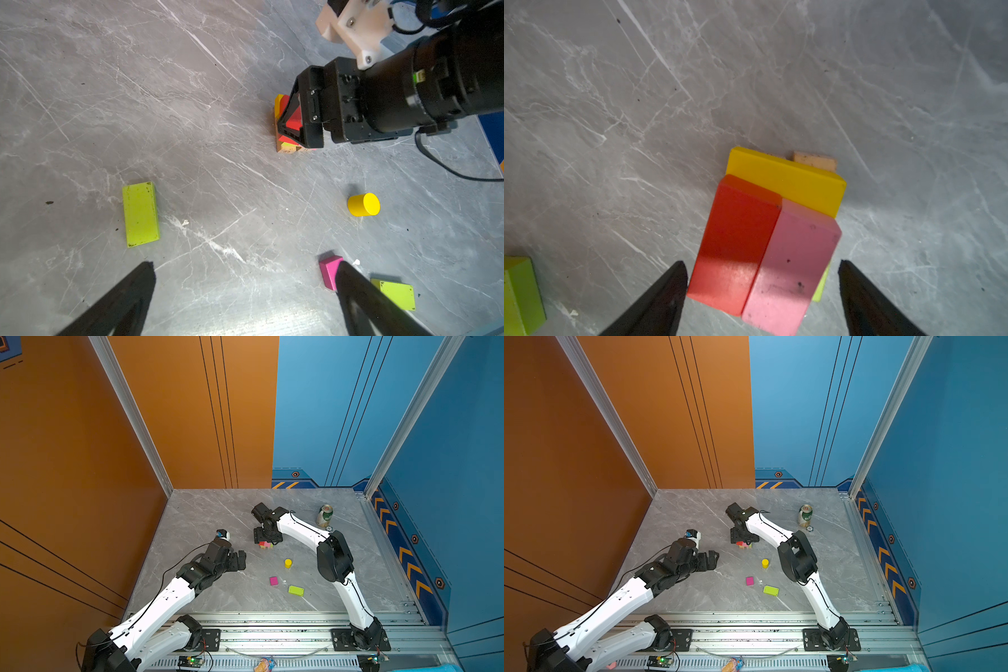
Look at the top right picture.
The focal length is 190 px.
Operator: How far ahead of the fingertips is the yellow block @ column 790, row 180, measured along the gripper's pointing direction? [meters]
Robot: 0.020 m
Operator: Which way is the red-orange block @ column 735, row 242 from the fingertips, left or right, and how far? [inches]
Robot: 0.4 in left
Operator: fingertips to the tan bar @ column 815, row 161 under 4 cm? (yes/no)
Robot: No
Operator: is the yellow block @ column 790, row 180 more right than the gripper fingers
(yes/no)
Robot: Yes
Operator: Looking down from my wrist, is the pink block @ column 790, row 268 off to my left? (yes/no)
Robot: No
